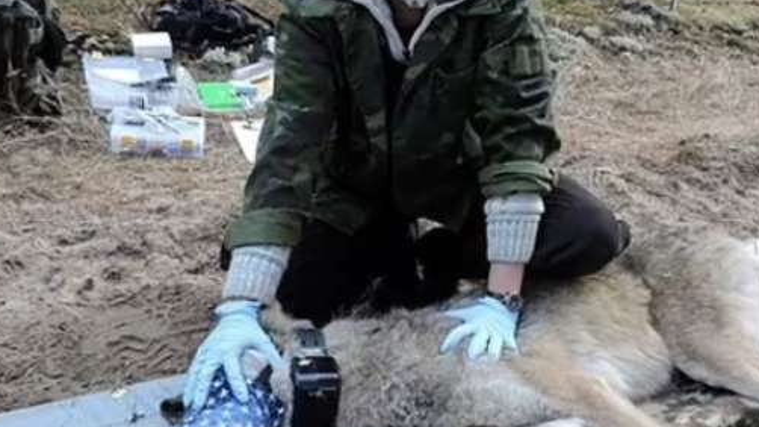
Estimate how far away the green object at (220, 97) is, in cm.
625.8
